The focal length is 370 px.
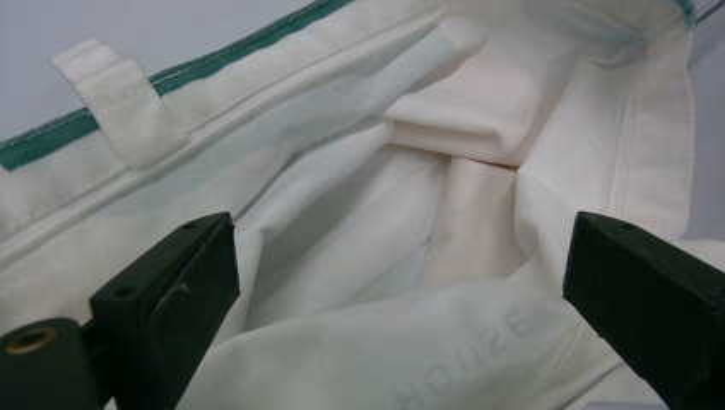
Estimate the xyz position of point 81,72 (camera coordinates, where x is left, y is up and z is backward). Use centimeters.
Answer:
(12.2, 5.7, -15.9)

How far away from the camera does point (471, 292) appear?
0.443 feet

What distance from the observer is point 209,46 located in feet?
0.817

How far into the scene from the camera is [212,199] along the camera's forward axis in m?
0.156

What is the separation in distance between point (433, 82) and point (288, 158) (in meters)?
0.095

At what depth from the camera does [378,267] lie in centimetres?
19.8

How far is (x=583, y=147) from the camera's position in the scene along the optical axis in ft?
0.634

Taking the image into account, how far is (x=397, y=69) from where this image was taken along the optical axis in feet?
0.625

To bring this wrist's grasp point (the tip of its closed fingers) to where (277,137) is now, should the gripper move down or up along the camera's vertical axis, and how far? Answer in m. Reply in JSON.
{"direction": "up", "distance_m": 0.037}

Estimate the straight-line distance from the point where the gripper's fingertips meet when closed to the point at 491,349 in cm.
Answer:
5.3

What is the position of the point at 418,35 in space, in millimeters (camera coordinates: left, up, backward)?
(-29, 89, -193)

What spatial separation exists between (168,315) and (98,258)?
0.093 meters

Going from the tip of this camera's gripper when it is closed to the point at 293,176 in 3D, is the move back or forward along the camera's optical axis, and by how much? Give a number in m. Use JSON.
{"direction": "forward", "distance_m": 0.054}

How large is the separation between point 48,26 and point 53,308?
21.4 cm

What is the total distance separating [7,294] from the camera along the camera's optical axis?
4.66 inches

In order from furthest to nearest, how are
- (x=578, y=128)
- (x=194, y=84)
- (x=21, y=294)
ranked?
(x=578, y=128)
(x=194, y=84)
(x=21, y=294)

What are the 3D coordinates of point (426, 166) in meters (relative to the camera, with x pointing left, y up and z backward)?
(-0.038, 0.023, -0.224)

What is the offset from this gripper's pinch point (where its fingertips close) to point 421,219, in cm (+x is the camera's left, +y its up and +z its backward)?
(-2.4, -0.1, -9.7)

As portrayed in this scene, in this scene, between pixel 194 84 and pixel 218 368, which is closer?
pixel 218 368

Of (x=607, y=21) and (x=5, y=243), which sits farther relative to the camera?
(x=607, y=21)

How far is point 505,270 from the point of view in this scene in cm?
17.8

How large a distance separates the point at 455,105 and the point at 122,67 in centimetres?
15.5

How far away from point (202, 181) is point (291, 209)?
0.039 metres

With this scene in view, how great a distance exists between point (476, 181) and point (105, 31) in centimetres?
25.6

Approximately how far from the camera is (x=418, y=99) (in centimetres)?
19.9

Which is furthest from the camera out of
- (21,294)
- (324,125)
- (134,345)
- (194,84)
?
(324,125)

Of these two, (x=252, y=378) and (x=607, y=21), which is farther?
(x=607, y=21)
